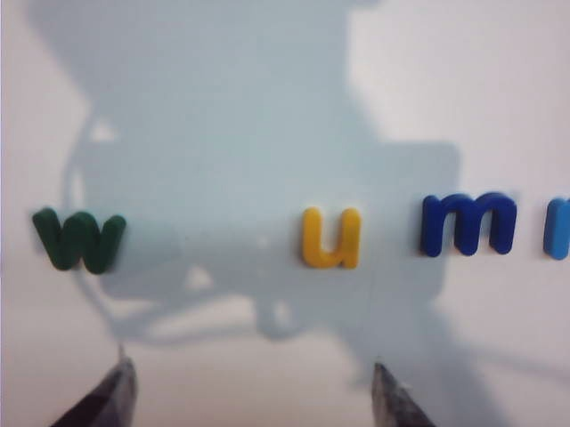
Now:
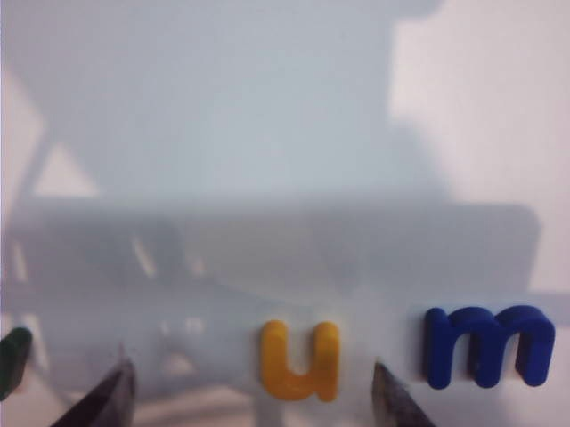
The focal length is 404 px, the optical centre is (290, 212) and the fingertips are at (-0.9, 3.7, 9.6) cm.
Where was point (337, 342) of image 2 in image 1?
[359, 220]
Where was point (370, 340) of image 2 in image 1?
[380, 222]
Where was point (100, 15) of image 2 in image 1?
out of view
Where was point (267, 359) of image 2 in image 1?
[306, 237]
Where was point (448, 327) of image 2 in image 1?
[440, 209]
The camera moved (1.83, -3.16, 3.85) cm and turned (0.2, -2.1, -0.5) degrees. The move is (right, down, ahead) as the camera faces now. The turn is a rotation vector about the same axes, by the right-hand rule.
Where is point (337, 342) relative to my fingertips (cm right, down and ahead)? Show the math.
In image 1: (359, 220)
Lens distortion: small
Without the rotation = (359, 220) rotated by (-0.2, 2.1, 0.5) degrees = (374, 222)
Disparity in y = 222 - 342 = -120 px
Pixels from centre = 222 - 212 = 10 px
Depth = (focal length * move down - pixels from centre * move ahead) / disparity = (404 * (-3.16) - 10 * 3.85) / (-120) = (-1276.64 - 38.5) / (-120) = -1315.14 / (-120) = 11.0 cm
Right of the camera = (x - centre x) * depth / focal length = (337 - 290) * 11.0 / 404 = 1.3 cm
Down from the camera = (y - centre y) * depth / focal length = (342 - 212) * 11.0 / 404 = 3.5 cm
From the fingertips = (right, down, depth) - fingertips = (1.3, 3.5, 11.0) - (-0.9, 3.7, 9.6) = (2.2, -0.2, 1.4) cm
Would the fingertips close on that exact spot? maybe
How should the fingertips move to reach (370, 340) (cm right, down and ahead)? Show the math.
In image 1: (380, 222)
Lens distortion: small
Without the rotation = (380, 222) rotated by (-0.2, 2.1, 0.5) degrees = (396, 224)
Disparity in y = 224 - 340 = -116 px
Pixels from centre = 224 - 212 = 12 px
Depth = (focal length * move down - pixels from centre * move ahead) / disparity = (404 * (-3.16) - 12 * 3.85) / (-116) = (-1276.64 - 46.2) / (-116) = -1322.84 / (-116) = 11.4 cm
Right of the camera = (x - centre x) * depth / focal length = (370 - 290) * 11.4 / 404 = 2.3 cm
Down from the camera = (y - centre y) * depth / focal length = (340 - 212) * 11.4 / 404 = 3.6 cm
From the fingertips = (right, down, depth) - fingertips = (2.3, 3.6, 11.4) - (-0.9, 3.7, 9.6) = (3.2, -0.1, 1.8) cm
Would the fingertips close on that exact spot? no
